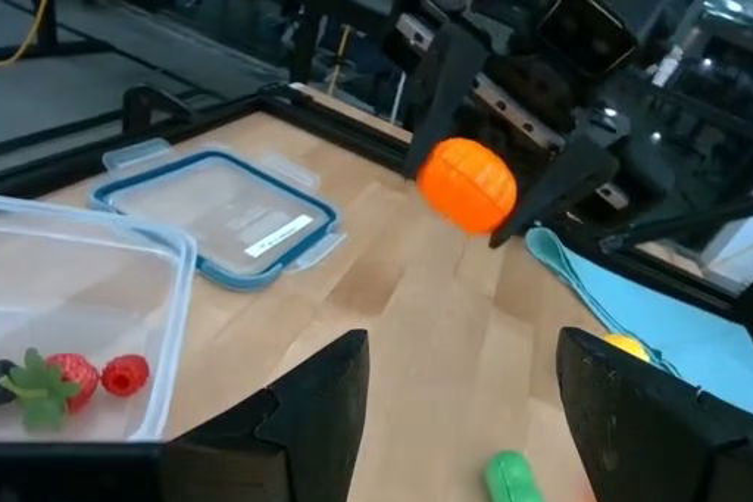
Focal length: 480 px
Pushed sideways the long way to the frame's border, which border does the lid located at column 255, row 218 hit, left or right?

right

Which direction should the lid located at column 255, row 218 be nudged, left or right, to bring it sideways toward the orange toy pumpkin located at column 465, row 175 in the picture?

right

